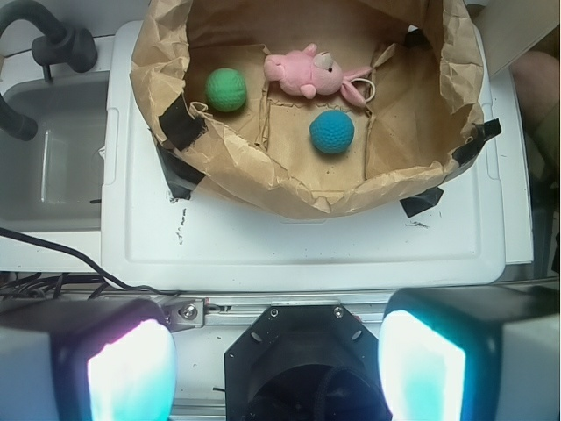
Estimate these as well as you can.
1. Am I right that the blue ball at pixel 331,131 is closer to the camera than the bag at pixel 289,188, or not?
no
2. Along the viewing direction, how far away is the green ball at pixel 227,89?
0.281 metres
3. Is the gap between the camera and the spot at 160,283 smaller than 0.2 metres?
no
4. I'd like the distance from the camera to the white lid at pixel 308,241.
0.288 metres
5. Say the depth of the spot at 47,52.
0.291 metres
